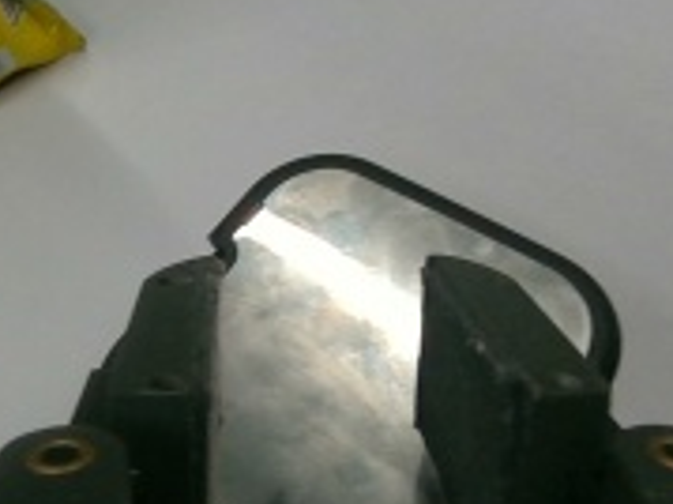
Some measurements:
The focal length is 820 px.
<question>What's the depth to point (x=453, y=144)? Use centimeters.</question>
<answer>Its depth is about 27.0 cm.</answer>
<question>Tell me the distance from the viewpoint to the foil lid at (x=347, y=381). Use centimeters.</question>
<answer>I'd estimate 13.5 cm.</answer>
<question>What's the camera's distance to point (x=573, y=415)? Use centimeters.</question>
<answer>I'd estimate 7.6 cm.</answer>
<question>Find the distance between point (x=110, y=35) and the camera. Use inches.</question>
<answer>It's about 12.8 in away.</answer>
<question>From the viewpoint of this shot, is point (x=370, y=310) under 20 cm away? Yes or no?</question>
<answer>Yes</answer>
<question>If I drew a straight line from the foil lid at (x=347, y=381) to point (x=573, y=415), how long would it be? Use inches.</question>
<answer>Roughly 2.5 in in a straight line.</answer>
